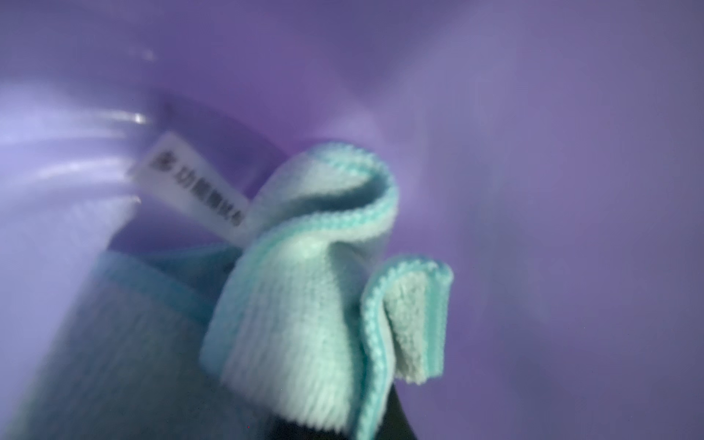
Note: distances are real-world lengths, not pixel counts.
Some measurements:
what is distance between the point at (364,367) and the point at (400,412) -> 0.013 m.
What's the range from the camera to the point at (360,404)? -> 0.067 m.
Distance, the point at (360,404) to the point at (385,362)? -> 0.013 m.
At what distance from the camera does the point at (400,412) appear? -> 0.063 m.
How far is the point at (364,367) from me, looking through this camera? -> 0.069 m.
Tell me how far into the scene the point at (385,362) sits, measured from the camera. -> 0.066 m.
